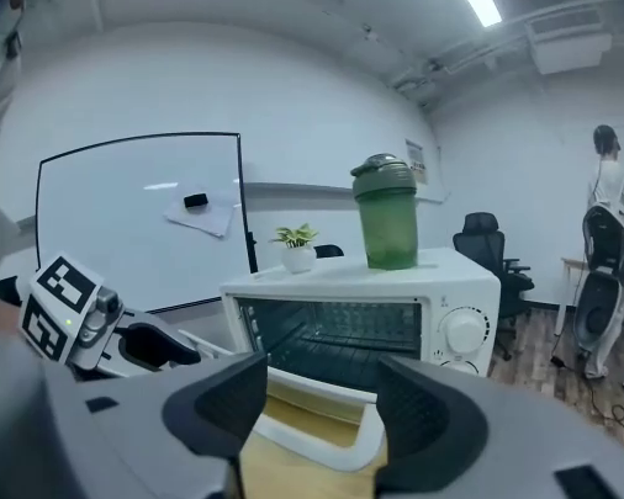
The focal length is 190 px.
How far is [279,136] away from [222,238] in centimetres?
85.9

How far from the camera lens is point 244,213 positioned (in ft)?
3.173

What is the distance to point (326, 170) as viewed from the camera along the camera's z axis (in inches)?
56.05

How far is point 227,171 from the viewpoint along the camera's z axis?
0.920 meters

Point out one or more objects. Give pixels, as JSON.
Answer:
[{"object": "door", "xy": [316, 450]}]

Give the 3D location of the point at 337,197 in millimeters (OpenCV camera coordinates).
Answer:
(226, -473, 1650)

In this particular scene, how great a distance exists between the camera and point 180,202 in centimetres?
80.8

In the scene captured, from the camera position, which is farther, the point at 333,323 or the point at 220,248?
the point at 220,248

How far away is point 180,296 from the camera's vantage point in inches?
31.41

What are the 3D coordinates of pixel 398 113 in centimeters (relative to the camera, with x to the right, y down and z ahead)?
(108.0, -176.3, 196.0)

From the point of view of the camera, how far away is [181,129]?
3.045 ft

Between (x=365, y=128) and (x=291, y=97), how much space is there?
791 mm

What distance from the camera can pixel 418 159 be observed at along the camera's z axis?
2.110 m

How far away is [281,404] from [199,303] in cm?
73.1

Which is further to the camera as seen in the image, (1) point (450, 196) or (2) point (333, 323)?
(1) point (450, 196)

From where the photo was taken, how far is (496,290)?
0.413 feet

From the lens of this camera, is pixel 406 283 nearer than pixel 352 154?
Yes

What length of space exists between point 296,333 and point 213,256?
2.078ft
